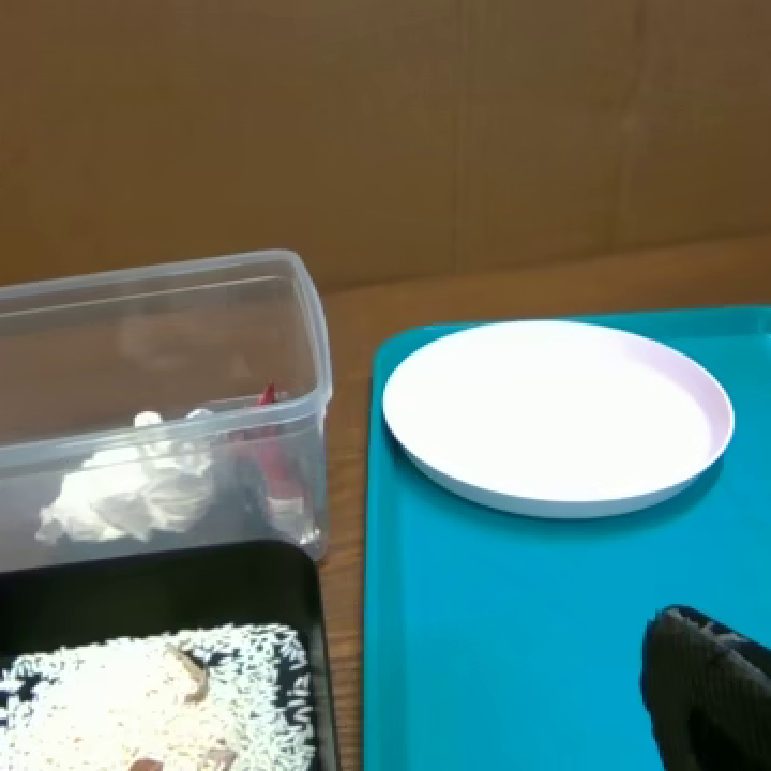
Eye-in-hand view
### How far should you strafe to line up with the plate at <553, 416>? Use metres. Leave out the unit. Positive means right.
+0.139

### How far should you strafe to line up with the black tray at <43, 609>? Use metres. Leave out the unit. Use signs: + is right.
-0.112

### how far do I still have to push forward to be even with the plate
Use metres. Leave out the unit.
0.287

